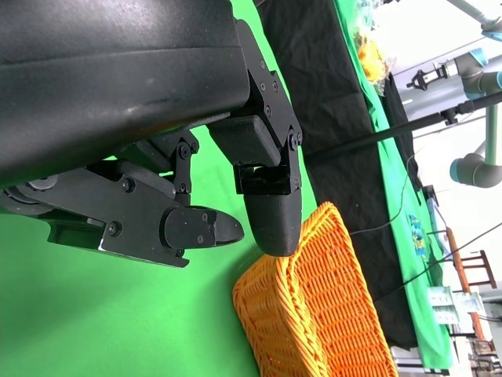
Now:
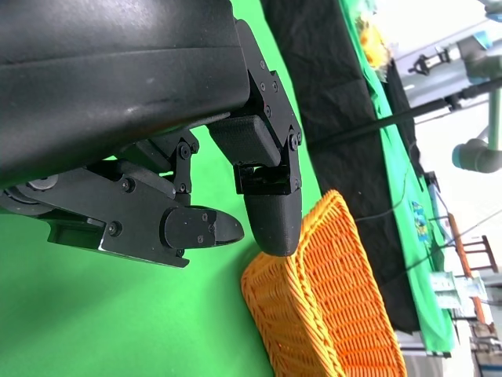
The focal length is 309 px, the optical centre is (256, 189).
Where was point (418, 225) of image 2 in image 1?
[415, 238]
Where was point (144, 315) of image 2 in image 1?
[131, 325]
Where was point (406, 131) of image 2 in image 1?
[404, 144]
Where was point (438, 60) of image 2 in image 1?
[435, 76]
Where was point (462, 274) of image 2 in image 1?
[460, 289]
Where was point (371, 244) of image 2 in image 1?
[368, 257]
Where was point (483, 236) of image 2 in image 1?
[481, 251]
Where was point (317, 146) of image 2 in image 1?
[314, 159]
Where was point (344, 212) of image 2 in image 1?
[339, 224]
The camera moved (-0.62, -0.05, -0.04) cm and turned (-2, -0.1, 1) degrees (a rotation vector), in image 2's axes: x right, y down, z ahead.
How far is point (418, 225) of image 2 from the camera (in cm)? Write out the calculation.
Match in image 1: (415, 238)
Lens distortion: small
Without the rotation = (415, 238) rotated by (2, 0.1, -1) degrees = (416, 224)
Parallax in x = 416 - 418 = -2 px, too small to triangulate
Depth: about 86.5 cm
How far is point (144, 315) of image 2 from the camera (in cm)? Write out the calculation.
Match in image 1: (131, 325)
Lens distortion: small
Without the rotation = (131, 325) rotated by (2, 0.1, -1) degrees = (136, 314)
Parallax in x = 136 - 144 = -8 px, too small to triangulate
Depth: about 21.9 cm
